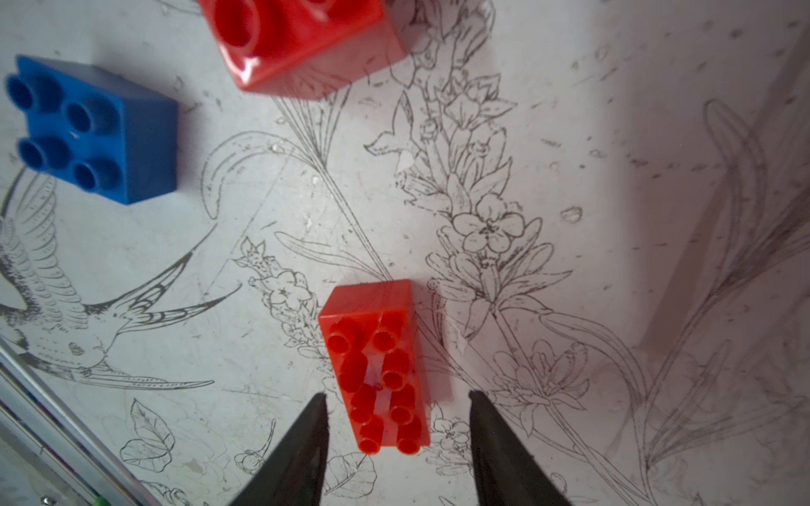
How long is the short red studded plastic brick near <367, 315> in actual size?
About 6.3 centimeters
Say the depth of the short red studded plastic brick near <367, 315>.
About 9.8 centimeters
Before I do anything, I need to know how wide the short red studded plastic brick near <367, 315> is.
About 3.0 centimeters
